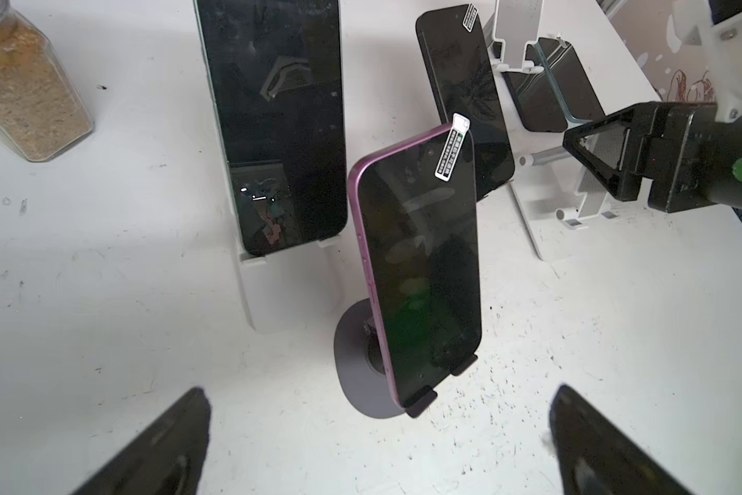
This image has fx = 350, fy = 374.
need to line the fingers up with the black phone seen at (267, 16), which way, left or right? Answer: left
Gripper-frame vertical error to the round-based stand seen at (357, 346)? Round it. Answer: 0.13 m down
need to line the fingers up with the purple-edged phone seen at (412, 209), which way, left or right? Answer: right
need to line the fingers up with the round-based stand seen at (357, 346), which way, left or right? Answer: left
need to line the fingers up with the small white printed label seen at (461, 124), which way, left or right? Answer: right
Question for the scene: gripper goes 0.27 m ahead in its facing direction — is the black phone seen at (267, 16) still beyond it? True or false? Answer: false
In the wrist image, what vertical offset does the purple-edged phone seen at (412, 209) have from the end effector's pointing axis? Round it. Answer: 0.01 m up
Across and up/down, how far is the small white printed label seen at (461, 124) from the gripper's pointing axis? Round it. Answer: 0.04 m right, 0.04 m up
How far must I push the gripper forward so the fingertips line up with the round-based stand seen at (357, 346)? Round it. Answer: 0.13 m
